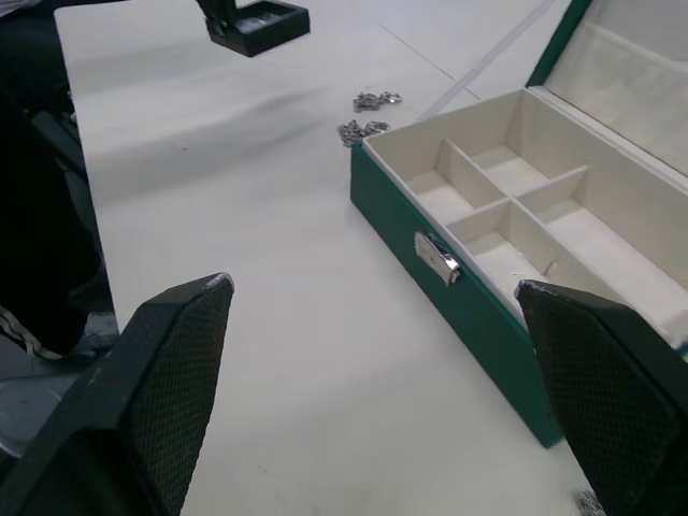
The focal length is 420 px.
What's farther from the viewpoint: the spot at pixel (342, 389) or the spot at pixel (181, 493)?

It would be the spot at pixel (342, 389).

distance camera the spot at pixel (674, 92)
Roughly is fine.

The camera is 11 inches from the spot at pixel (674, 92).

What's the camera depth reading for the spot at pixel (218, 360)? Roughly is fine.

4 inches.

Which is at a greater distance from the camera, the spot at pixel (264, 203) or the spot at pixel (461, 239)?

The spot at pixel (264, 203), I'd say.

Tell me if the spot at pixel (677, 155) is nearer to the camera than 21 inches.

Yes.

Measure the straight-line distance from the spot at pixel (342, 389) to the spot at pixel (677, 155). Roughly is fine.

It's about 11 inches.

